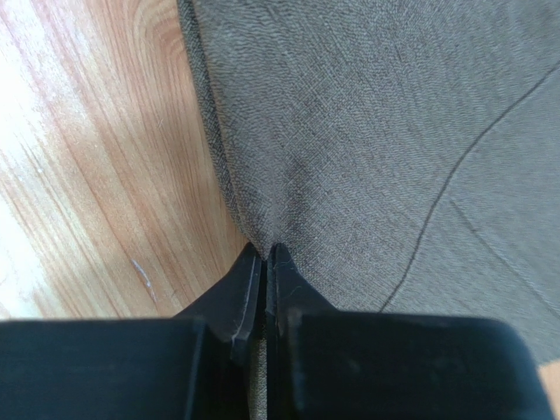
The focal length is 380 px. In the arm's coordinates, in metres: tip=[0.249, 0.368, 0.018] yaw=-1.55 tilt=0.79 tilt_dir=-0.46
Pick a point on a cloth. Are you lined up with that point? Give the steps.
Cloth: pixel (423, 123)
Where the gripper would land if lowered vertically: (257, 249)
Offset right in the image ≈ 0.082 m
Offset up in the image ≈ 0.050 m
Image right, in the arm's axes = (cos(yaw), sin(yaw)) = (cos(-1.55), sin(-1.55)) = (0.021, -1.000)
Image up, in the arm's axes = (-sin(yaw), cos(yaw)) = (1.000, 0.021)
Move = offset right · image right + offset up · image up = 0.082 · (0.021, -1.000) + 0.050 · (1.000, 0.021) = (0.052, -0.081) m
New position = tip + move = (0.249, 0.368) + (0.052, -0.081) = (0.301, 0.287) m
Distance to move = √(0.052² + (-0.081)²) = 0.096 m
Lined up (within 0.02 m)? 0.096 ≥ 0.02, so no
